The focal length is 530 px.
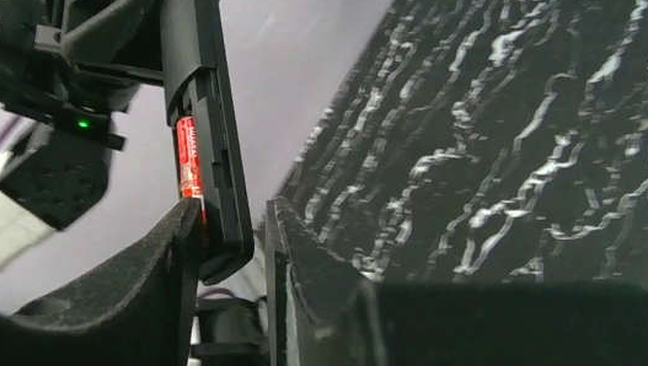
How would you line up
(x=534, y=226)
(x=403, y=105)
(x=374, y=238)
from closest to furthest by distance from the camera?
(x=534, y=226) < (x=374, y=238) < (x=403, y=105)

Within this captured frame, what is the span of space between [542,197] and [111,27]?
37.8 centimetres

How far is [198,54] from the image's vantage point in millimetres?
151

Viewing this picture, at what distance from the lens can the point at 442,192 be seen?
548 millimetres

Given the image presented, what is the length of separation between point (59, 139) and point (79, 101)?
2.7cm

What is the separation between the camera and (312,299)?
0.077 metres

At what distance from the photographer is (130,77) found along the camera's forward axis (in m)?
0.240

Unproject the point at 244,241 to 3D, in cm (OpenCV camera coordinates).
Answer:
(-2.0, 1.5, 13.5)

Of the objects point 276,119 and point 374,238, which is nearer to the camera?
point 374,238

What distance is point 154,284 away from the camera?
9.1 centimetres

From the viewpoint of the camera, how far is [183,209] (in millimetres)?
131

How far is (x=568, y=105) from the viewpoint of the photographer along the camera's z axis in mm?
480

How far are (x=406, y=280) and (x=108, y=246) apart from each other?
0.436 meters

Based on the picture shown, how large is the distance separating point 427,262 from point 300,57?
382 mm

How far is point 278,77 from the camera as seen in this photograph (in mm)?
769

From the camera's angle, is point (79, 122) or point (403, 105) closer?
point (79, 122)

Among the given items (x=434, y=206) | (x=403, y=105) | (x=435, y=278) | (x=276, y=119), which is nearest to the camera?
(x=435, y=278)

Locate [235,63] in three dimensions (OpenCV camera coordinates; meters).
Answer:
(-0.125, -0.169, 0.734)

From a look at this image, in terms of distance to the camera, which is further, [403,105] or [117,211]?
[117,211]

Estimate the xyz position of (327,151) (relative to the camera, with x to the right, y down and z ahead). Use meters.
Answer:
(0.003, -0.044, 0.741)

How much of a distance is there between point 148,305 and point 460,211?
1.508 ft

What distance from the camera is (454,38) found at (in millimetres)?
638

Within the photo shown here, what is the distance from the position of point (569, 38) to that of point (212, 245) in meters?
0.474
